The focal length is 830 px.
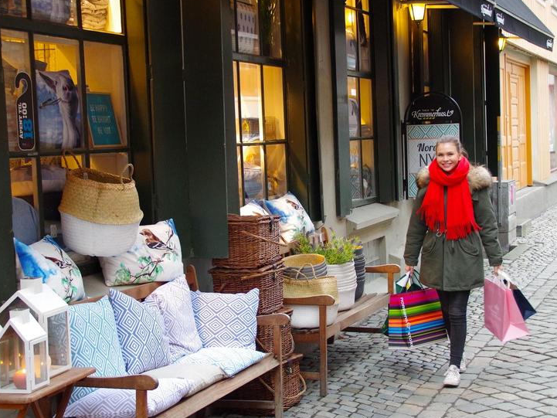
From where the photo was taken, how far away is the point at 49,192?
182 inches

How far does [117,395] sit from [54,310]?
0.62 meters

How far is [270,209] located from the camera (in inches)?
261

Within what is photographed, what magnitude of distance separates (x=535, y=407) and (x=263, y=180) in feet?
9.51

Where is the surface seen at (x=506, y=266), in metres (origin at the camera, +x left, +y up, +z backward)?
(-2.93, -0.74, -10.62)

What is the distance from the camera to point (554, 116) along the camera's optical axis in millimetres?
21378

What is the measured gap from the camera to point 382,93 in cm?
909

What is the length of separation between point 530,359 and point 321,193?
7.45 ft

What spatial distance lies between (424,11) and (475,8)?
1.94 m

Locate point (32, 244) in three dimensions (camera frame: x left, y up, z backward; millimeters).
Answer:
(1275, -183, -4331)

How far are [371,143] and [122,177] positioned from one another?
4957 millimetres

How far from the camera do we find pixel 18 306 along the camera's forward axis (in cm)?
378

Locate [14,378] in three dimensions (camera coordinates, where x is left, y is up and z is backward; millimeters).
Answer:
(1033, -662, -3286)

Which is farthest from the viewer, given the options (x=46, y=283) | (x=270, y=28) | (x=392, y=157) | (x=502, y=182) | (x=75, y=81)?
(x=502, y=182)

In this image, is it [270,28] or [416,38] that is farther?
[416,38]

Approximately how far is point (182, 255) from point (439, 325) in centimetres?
195

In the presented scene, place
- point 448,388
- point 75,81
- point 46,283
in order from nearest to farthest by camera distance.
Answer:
1. point 46,283
2. point 75,81
3. point 448,388

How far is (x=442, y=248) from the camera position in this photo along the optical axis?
5775 mm

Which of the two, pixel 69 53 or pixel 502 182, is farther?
pixel 502 182

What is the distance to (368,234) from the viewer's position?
8586 millimetres

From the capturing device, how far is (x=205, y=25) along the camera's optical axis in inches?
209

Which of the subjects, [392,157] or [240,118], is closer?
[240,118]

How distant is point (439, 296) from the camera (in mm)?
5976
